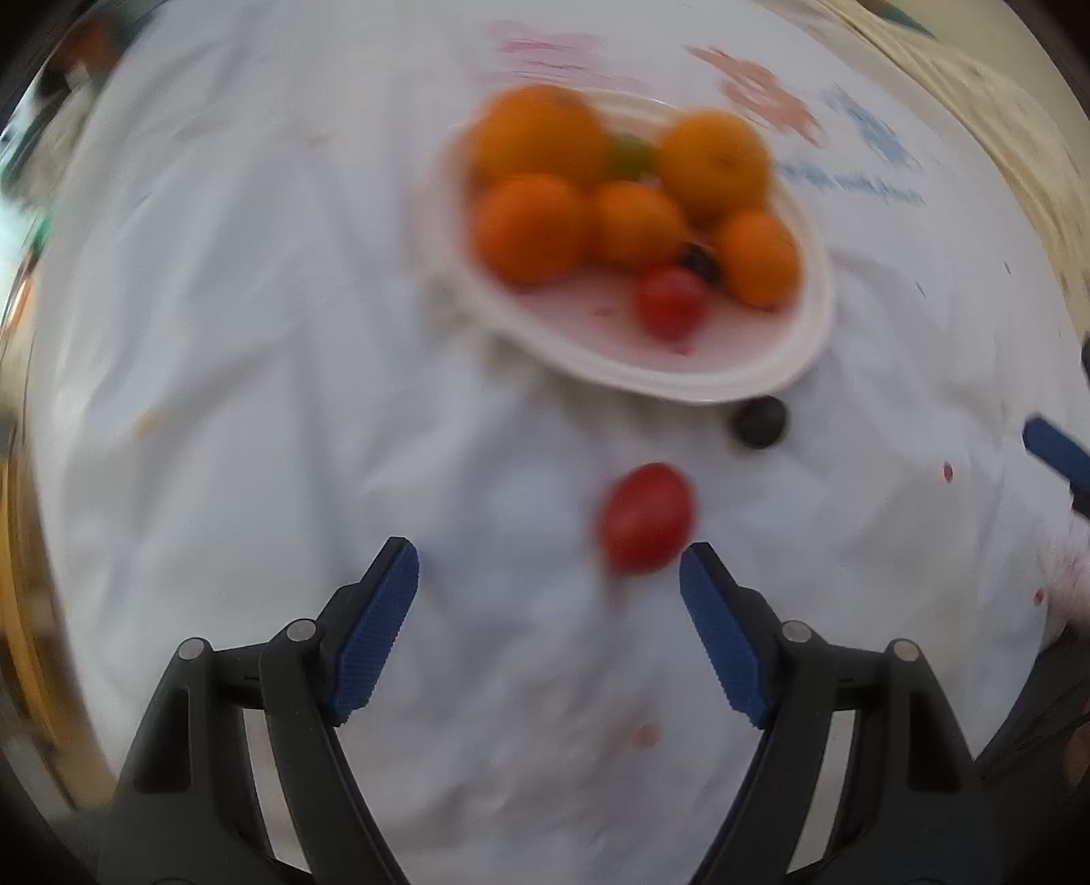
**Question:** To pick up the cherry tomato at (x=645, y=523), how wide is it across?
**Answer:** I'd put it at 31 millimeters.

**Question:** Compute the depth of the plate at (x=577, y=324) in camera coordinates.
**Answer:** Looks like 160 millimeters.

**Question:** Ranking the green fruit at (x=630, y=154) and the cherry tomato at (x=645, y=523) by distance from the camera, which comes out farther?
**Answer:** The green fruit sits farther back.

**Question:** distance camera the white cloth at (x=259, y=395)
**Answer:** Depth: 122 millimeters.

